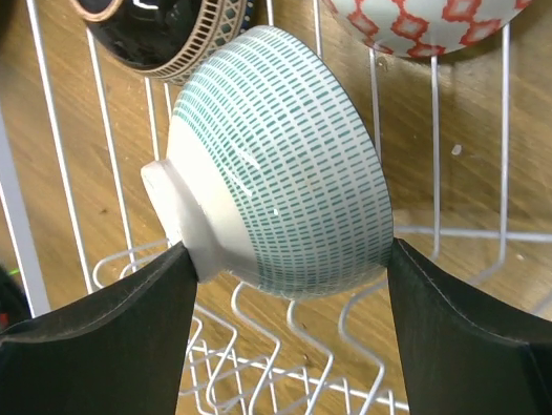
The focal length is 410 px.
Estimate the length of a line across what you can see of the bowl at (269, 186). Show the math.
True span ≈ 9.2 cm
Edge pixels: (205, 60), (322, 294)
Span in the image = sqrt((322 - 205)^2 + (294 - 60)^2) = 262 px
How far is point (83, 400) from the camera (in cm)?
7.0
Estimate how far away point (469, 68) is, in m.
0.20
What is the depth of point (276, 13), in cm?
24.8
